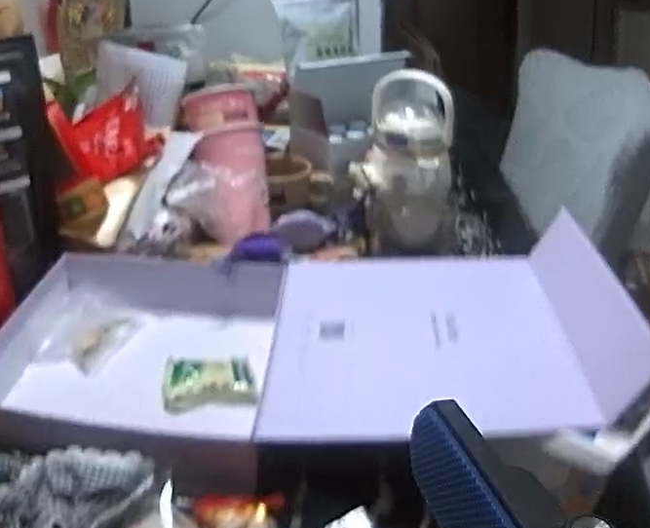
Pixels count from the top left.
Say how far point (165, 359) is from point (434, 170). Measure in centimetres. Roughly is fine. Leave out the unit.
35
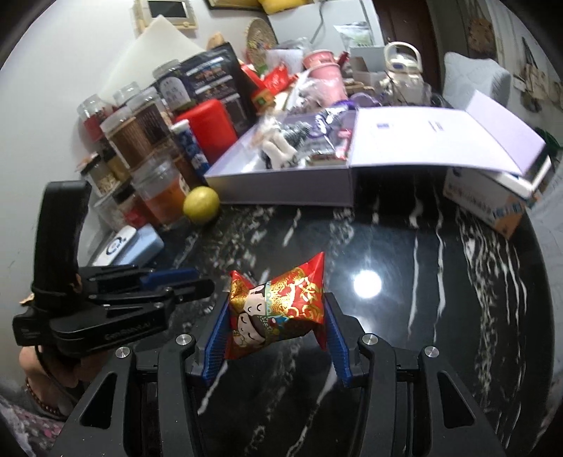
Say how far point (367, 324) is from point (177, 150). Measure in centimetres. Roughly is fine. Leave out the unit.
39
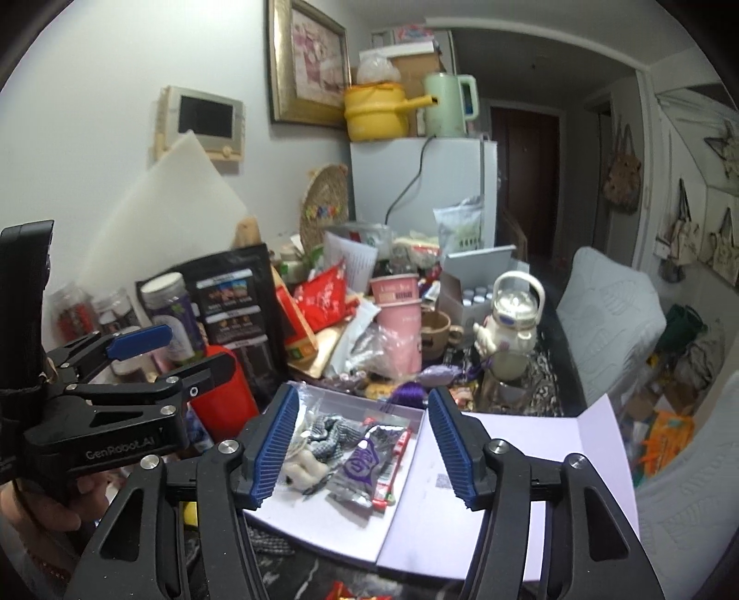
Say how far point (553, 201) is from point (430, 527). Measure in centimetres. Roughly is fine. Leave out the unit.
387
